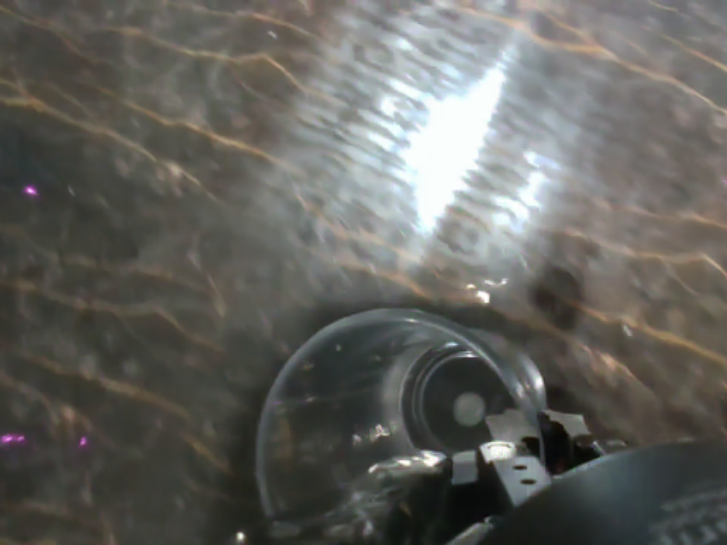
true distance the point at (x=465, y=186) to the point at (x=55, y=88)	220 mm
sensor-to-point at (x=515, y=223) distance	364 mm
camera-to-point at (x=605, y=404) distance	369 mm
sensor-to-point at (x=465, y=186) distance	364 mm
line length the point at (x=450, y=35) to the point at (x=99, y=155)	195 mm
